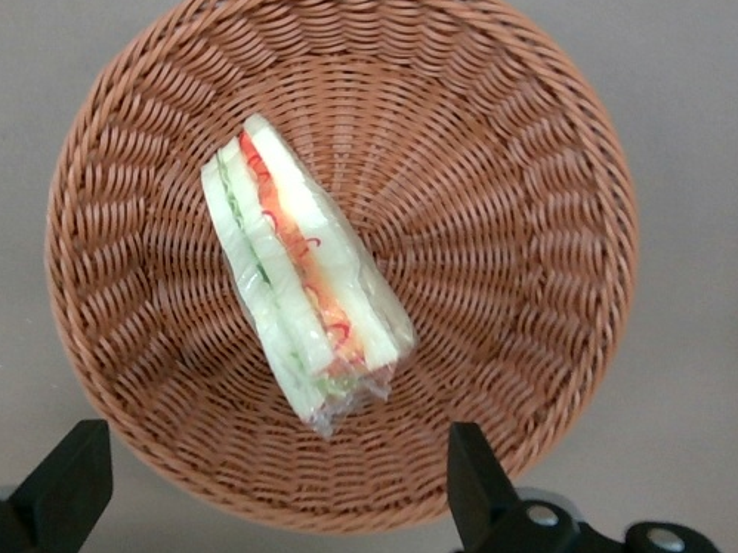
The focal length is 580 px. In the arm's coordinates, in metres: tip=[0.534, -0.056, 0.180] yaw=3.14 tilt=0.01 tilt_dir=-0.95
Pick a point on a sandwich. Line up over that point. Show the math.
Sandwich: pixel (300, 271)
Going straight down, the gripper lands at: (295, 361)
Offset right in the picture ≈ 0.002 m
Offset up in the picture ≈ 0.031 m
Picture right, in the arm's axes = (cos(yaw), sin(yaw)) = (cos(3.14), sin(3.14)) = (-1.000, 0.002)
Picture up, in the arm's axes = (-sin(yaw), cos(yaw)) = (-0.002, -1.000)
Move = offset right · picture right + offset up · picture up = 0.002 · (-1.000, 0.002) + 0.031 · (-0.002, -1.000) = (-0.002, -0.031) m
New position = tip + move = (0.534, -0.056) + (-0.002, -0.031) = (0.532, -0.087) m
Length of the move = √((-0.002)² + (-0.031)²) = 0.031 m
Lined up to begin with (within 0.02 m)? 0.031 ≥ 0.02, so no
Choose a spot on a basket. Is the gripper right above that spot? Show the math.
Basket: pixel (500, 182)
Going straight down, the gripper lands at: (295, 361)
Offset right in the picture ≈ 0.108 m
Offset up in the picture ≈ 0.062 m
Picture right, in the arm's axes = (cos(yaw), sin(yaw)) = (cos(3.14), sin(3.14)) = (-1.000, 0.002)
Picture up, in the arm's axes = (-sin(yaw), cos(yaw)) = (-0.002, -1.000)
Move = offset right · picture right + offset up · picture up = 0.108 · (-1.000, 0.002) + 0.062 · (-0.002, -1.000) = (-0.108, -0.062) m
New position = tip + move = (0.534, -0.056) + (-0.108, -0.062) = (0.426, -0.118) m
Length of the move = √((-0.108)² + (-0.062)²) = 0.125 m
Lined up (within 0.02 m)? 0.125 ≥ 0.02, so no
